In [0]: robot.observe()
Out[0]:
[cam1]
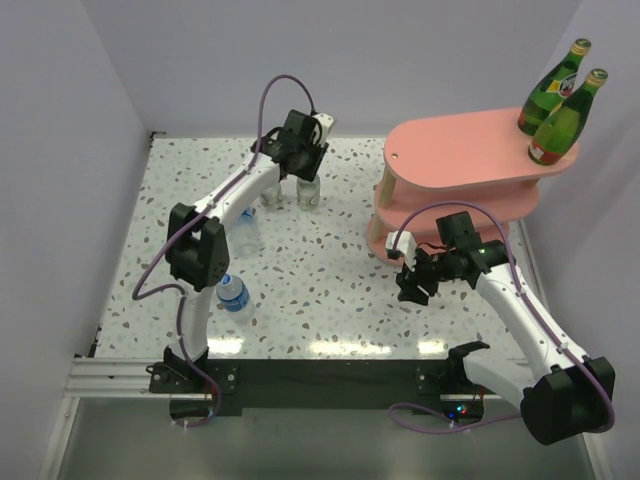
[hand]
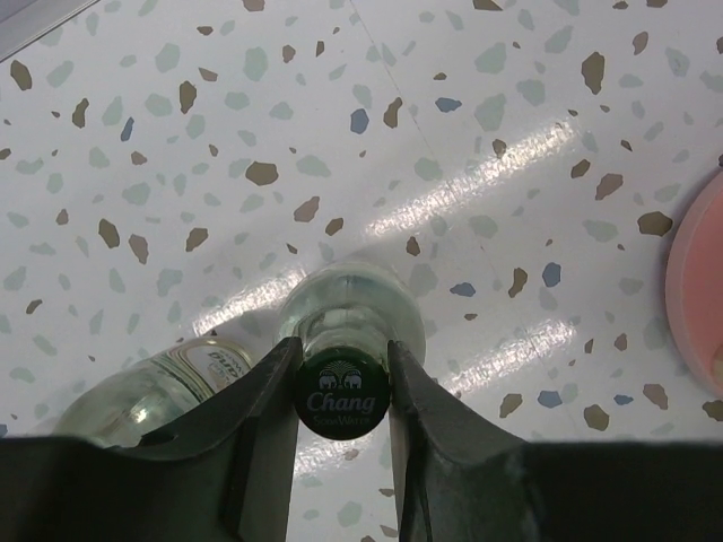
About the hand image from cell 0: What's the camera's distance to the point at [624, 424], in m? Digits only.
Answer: 0.284
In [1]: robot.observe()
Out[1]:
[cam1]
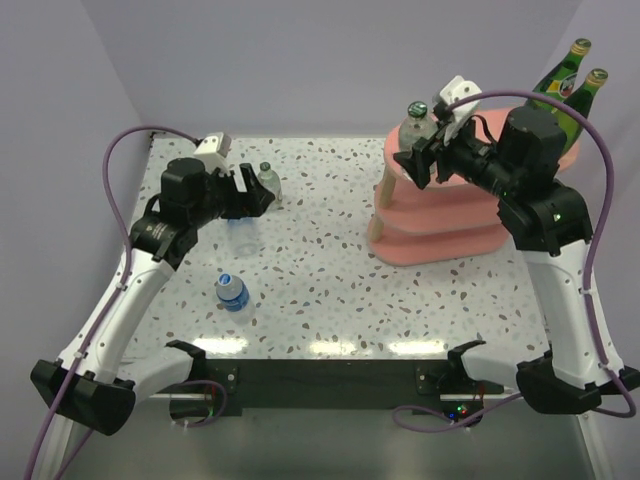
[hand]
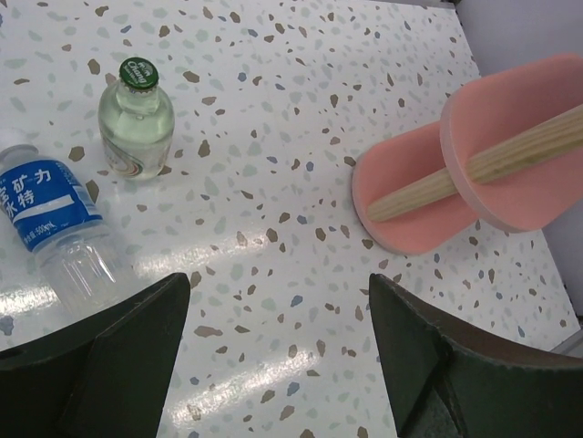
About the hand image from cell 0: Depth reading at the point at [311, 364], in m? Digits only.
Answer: 0.120
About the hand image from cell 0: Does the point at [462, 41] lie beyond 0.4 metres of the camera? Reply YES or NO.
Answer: NO
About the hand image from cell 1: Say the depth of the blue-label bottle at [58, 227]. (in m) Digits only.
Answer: 0.308
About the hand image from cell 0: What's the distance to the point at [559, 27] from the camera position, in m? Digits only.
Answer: 0.270
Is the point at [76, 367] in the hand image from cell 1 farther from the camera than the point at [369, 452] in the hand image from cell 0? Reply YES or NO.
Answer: NO
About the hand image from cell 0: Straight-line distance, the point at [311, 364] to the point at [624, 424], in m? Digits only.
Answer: 0.256
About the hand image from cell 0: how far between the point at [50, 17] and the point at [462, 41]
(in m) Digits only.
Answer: 0.269
